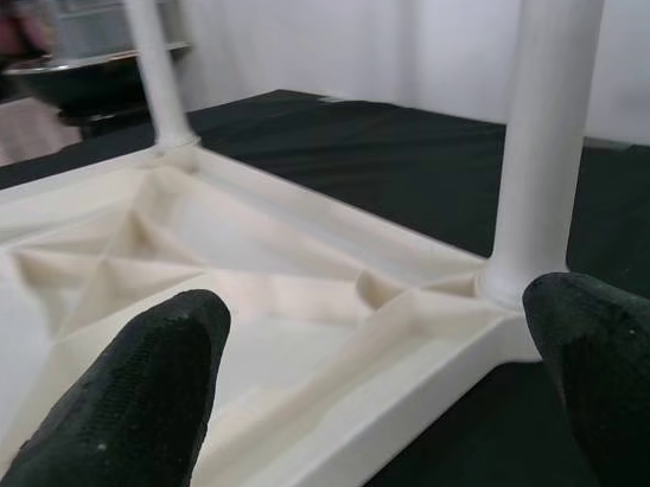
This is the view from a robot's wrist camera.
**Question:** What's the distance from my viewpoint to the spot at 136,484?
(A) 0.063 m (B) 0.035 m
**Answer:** A

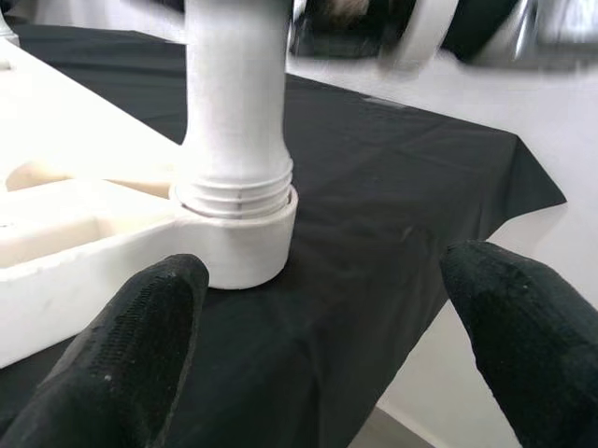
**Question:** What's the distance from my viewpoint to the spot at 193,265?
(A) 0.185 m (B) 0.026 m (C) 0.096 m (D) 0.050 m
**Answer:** C

